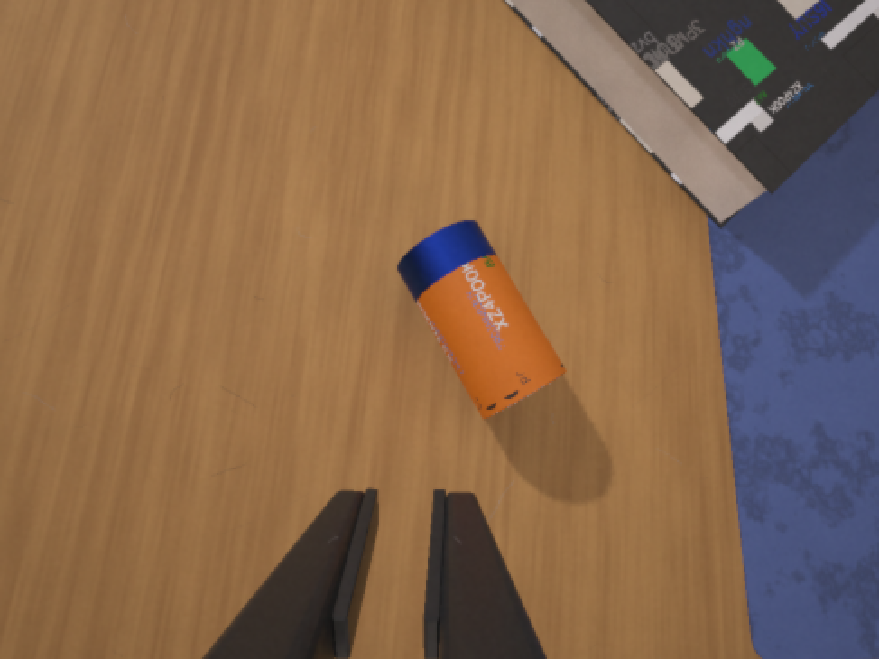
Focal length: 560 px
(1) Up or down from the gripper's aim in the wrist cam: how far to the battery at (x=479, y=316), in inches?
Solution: up by 0.6
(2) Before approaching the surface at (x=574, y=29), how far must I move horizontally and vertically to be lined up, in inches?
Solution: right by 2.3 and up by 4.3
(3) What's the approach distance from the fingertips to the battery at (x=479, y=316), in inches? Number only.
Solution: 3.0
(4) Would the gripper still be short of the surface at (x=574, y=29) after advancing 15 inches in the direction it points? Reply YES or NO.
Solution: NO
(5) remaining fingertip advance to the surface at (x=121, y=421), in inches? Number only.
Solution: 2.8
